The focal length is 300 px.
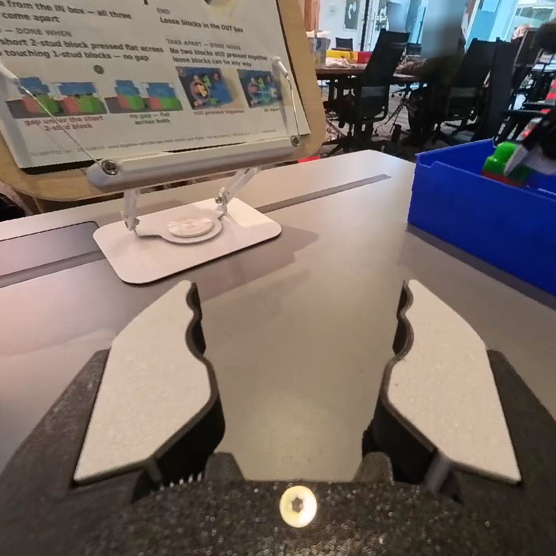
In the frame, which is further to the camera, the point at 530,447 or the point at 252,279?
the point at 252,279

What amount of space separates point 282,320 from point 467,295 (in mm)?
220

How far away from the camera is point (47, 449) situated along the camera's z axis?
0.06 metres

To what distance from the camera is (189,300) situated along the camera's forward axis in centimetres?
11.1

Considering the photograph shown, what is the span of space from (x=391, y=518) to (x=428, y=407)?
0.094 ft

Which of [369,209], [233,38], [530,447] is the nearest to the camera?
[530,447]

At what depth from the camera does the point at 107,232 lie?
0.44 meters

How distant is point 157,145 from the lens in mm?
291

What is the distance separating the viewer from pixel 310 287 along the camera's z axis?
347mm

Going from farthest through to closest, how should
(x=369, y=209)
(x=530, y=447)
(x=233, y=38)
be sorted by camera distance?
(x=369, y=209) → (x=233, y=38) → (x=530, y=447)

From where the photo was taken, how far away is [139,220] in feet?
1.40

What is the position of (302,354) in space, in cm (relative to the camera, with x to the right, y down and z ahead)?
(2.3, 7.2, 26.7)

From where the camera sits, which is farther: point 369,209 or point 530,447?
point 369,209

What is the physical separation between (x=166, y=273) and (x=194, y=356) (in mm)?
300

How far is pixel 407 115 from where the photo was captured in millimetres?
4612

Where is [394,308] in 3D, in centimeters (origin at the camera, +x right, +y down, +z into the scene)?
(13.0, 3.6, 31.5)

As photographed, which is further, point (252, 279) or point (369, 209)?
point (369, 209)

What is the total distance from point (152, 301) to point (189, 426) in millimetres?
289

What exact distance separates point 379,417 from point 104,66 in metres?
0.33

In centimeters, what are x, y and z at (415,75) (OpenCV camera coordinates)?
(149.7, -215.6, 326.1)

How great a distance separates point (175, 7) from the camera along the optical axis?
0.983 ft

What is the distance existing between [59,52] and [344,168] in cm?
54.3

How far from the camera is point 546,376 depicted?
0.24 meters
